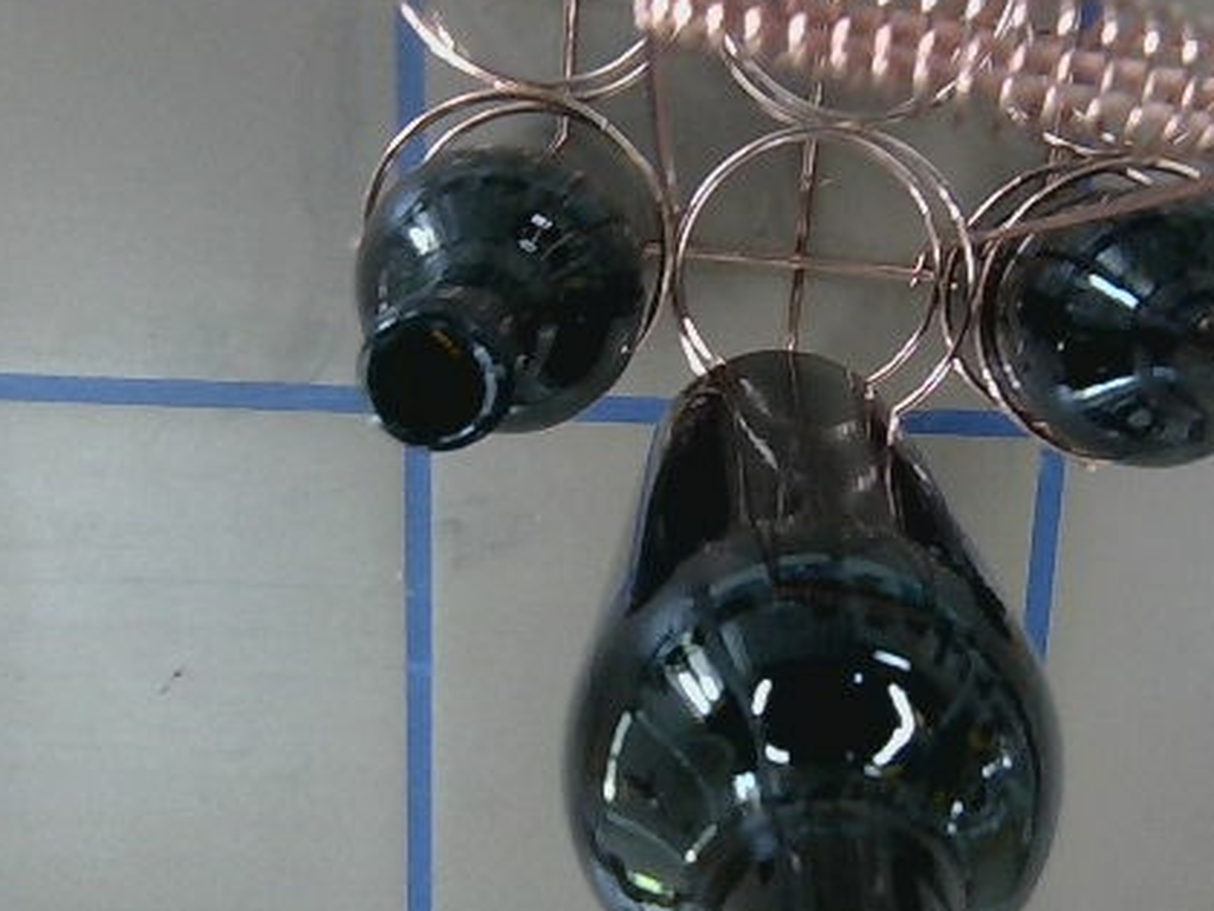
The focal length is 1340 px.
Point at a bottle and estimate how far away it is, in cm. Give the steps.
Location: (1146, 334)
Edges: (1180, 205), (1199, 456)
Apparent size = sqrt((1199 - 1180)^2 + (456 - 205)^2) = 252 px
Physical size: about 6.1 cm
Depth = focal length * physical size / apparent size = 1340 * 6.1 / 252 = 32.4 cm
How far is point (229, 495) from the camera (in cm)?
50.0
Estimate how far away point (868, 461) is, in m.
0.227
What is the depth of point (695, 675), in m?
0.173
